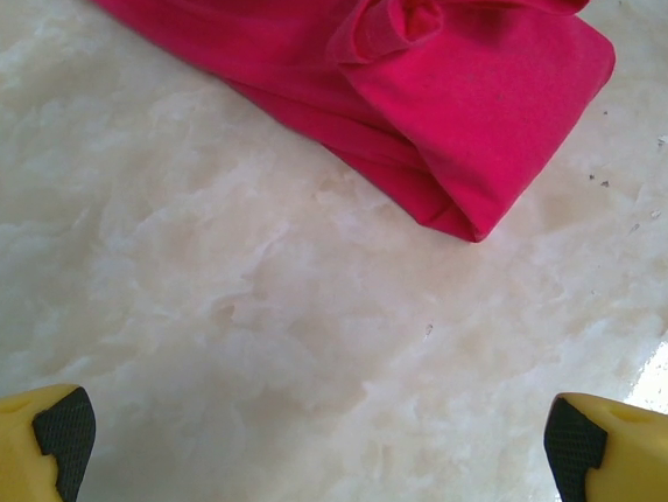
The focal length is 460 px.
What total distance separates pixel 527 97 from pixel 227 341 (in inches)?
7.88

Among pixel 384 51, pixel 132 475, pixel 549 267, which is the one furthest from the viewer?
pixel 549 267

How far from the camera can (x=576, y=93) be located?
24.9 cm

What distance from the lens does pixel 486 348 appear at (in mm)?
243

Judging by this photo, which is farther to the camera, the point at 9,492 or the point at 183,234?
the point at 183,234

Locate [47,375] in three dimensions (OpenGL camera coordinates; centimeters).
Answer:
(-15.1, -6.5, -23.4)

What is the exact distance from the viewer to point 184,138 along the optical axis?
0.287 m

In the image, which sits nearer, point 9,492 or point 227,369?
point 9,492

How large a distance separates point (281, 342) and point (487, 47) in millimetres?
183

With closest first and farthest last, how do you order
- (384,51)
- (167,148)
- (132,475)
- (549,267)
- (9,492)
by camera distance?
(9,492) → (384,51) → (132,475) → (549,267) → (167,148)

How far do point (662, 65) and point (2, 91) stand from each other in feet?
1.463

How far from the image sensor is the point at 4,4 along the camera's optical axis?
0.326 meters

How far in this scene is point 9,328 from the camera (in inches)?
9.53

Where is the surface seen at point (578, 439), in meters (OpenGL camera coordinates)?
(0.045, -0.035, -0.086)

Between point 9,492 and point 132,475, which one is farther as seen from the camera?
point 132,475

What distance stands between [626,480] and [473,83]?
192 millimetres

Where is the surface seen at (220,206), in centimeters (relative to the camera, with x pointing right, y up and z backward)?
(-6.7, 2.7, -27.0)

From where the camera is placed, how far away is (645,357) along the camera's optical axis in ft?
0.798

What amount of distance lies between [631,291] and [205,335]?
23.3 cm

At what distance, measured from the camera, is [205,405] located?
0.231m

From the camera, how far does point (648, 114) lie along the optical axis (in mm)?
297

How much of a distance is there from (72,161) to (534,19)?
28.0cm

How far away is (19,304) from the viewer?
24.7 centimetres
